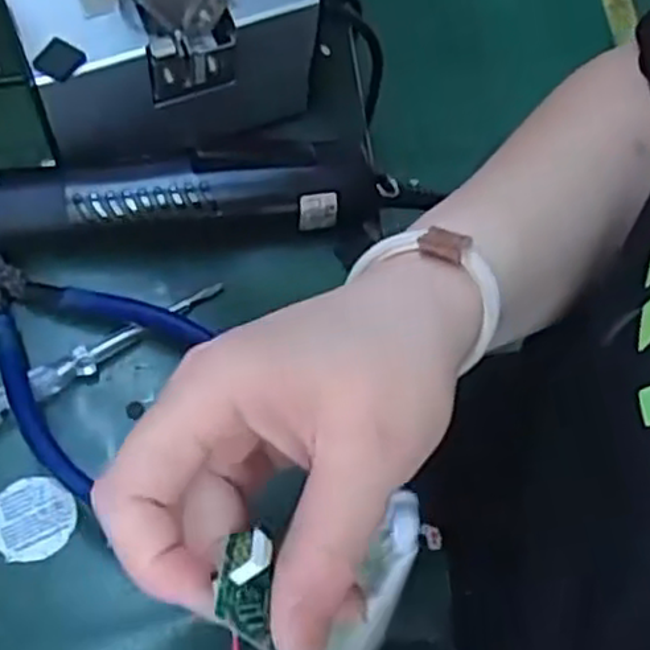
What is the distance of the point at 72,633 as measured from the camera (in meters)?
0.328

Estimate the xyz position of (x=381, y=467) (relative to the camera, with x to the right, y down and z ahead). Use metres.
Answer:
(0.015, 0.039, 0.234)

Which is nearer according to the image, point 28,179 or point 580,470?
point 580,470

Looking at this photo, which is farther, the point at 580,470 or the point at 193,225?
the point at 193,225

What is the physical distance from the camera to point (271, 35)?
364mm

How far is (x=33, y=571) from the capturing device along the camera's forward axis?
1.094 ft

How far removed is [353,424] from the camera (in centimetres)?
23.4

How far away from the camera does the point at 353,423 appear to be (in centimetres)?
23.4

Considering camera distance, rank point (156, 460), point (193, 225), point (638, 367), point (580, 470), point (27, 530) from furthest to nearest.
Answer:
point (193, 225), point (27, 530), point (580, 470), point (638, 367), point (156, 460)

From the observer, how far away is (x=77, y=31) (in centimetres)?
33.7

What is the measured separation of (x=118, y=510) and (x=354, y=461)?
0.209 ft

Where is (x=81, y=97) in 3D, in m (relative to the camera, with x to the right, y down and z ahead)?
(-0.100, -0.093, 0.346)

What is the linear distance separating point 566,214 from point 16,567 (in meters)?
0.253

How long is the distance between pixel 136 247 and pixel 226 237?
0.041 metres

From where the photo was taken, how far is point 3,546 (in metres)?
0.336

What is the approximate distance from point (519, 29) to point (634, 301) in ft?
5.050

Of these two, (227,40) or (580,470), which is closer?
(580,470)

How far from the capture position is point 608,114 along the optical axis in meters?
0.362

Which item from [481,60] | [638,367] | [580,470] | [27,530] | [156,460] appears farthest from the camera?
[481,60]

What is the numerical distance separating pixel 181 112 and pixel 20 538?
0.196 m

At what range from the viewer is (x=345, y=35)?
460 mm

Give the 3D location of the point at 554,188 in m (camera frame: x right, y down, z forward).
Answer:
(0.088, -0.053, 0.338)

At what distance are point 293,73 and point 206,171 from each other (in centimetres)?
6.6
